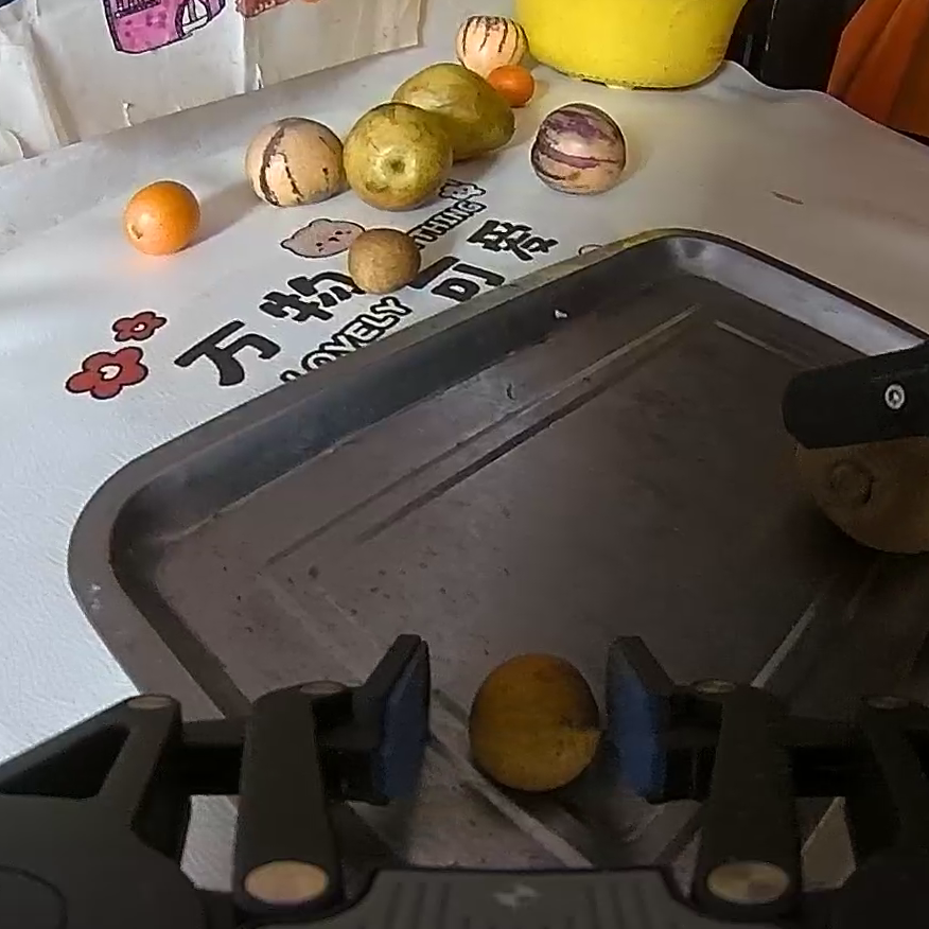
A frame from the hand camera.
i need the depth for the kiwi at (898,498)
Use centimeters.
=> About 19.6 cm.
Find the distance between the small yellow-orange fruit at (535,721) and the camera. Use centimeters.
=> About 14.6 cm.
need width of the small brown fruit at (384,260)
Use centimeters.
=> About 3.0 cm.
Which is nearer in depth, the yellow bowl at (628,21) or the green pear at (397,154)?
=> The green pear.
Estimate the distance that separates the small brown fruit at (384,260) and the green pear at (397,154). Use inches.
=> About 2.7 in.
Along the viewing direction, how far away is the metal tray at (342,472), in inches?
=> About 8.9 in.
